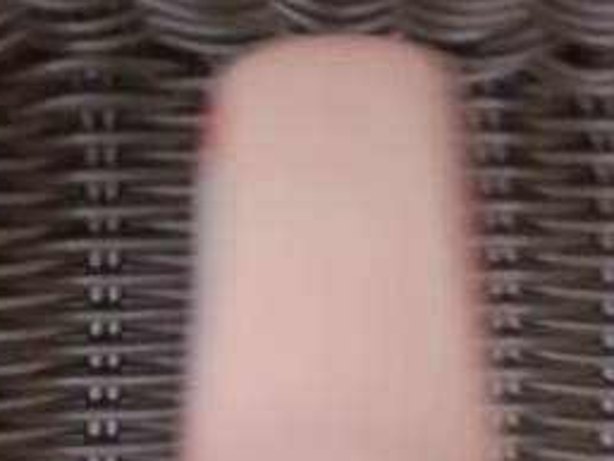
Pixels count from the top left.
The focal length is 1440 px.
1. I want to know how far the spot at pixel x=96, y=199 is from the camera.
Roughly 9.4 in
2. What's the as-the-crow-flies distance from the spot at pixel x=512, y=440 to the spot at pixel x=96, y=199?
Roughly 3.2 in
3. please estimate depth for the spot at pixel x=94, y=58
Roughly 9.3 in
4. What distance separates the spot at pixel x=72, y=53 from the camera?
Roughly 9.3 in
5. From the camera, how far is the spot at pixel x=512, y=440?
Roughly 9.7 in
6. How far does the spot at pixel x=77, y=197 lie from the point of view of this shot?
Roughly 9.4 in
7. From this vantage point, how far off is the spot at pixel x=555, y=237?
Roughly 9.6 in
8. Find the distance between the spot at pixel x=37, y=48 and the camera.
Roughly 9.3 in
